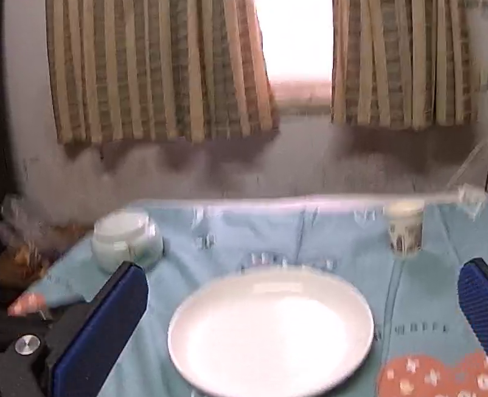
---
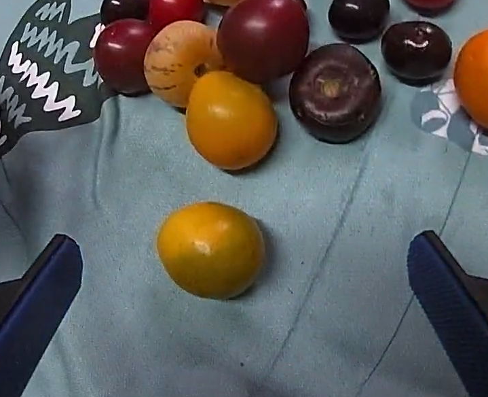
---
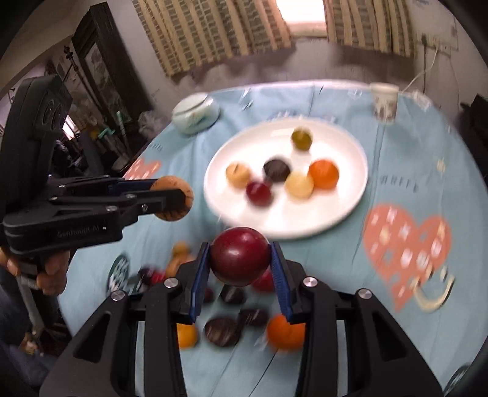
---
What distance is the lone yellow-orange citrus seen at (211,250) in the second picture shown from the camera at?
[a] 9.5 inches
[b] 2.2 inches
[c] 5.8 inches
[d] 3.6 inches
[c]
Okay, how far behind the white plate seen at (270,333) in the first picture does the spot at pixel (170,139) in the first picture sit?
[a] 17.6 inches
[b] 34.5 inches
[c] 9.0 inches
[b]
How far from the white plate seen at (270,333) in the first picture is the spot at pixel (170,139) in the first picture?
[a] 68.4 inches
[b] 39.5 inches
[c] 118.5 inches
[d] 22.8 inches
[b]
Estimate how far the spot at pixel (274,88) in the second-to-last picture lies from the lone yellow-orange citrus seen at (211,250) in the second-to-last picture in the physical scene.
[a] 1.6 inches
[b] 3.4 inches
[b]
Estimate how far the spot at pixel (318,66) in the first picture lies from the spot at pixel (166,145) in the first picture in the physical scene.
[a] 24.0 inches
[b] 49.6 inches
[a]
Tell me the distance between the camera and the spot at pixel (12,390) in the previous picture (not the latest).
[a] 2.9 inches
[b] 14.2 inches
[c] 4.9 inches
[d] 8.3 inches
[a]
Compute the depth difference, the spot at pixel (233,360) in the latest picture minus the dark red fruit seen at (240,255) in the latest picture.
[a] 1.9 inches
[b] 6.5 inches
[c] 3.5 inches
[a]
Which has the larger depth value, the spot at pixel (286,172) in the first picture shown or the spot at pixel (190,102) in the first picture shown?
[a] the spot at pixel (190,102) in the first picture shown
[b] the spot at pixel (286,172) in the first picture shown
[b]
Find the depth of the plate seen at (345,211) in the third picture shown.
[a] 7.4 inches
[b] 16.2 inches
[a]
